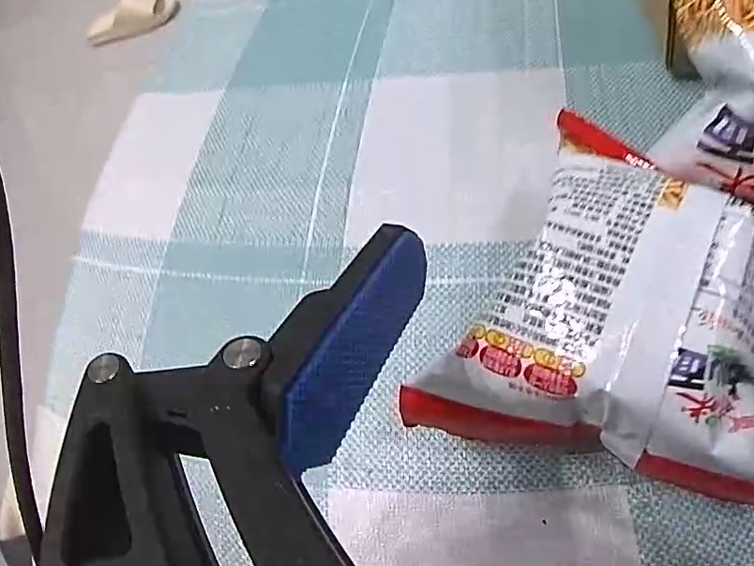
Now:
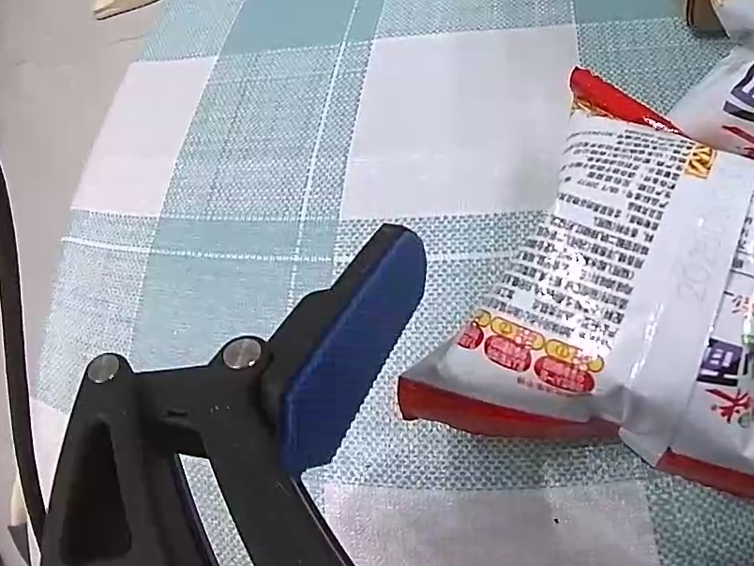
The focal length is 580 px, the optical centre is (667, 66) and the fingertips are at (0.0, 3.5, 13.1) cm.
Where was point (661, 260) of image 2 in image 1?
[636, 280]
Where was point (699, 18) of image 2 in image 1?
[677, 62]
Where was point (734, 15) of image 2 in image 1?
[707, 61]
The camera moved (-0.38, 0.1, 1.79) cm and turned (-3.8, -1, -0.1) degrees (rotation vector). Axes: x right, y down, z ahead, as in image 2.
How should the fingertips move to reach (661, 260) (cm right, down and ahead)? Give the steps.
Match in image 1: (636, 280)
Lens distortion: too large to triangulate
Depth ≈ 13.3 cm
Right of the camera ≈ -0.2 cm
Down from the camera ≈ 4.6 cm
Offset = (right, down, depth) − fingertips = (-0.2, 4.6, 13.3) − (0.0, 3.5, 13.1) = (-0.2, 1.1, 0.2) cm
Between the fingers? maybe
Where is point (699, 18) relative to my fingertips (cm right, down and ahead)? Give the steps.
Match in image 1: (677, 62)
Lens distortion: too large to triangulate
Depth ≈ 25.9 cm
Right of the camera = (x − centre x) × depth / focal length = (699 − 667) × 25.9 / 580 = 1.4 cm
Down from the camera = (y − centre y) × depth / focal length = (18 − 66) × 25.9 / 580 = -2.1 cm
Offset = (right, down, depth) − fingertips = (1.4, -2.1, 25.9) − (0.0, 3.5, 13.1) = (1.4, -5.6, 12.8) cm
Between the fingers? no
